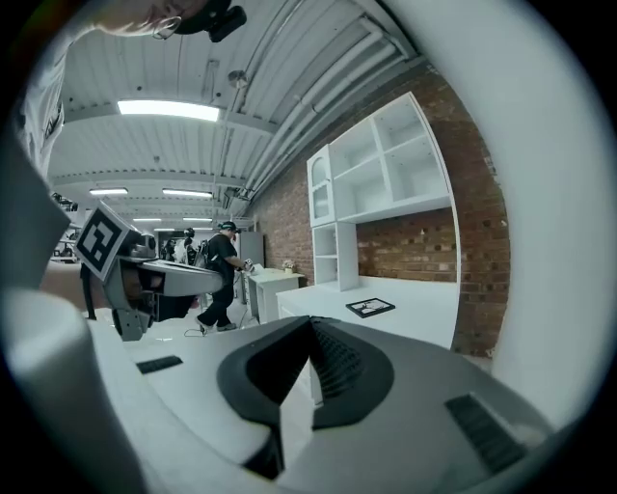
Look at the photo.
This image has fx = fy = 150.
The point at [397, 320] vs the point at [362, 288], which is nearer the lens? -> the point at [397, 320]
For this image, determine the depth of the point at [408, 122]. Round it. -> 69 cm
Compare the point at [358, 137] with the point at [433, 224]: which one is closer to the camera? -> the point at [433, 224]
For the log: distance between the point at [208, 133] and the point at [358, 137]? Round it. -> 229 cm
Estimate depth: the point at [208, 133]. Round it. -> 169 cm
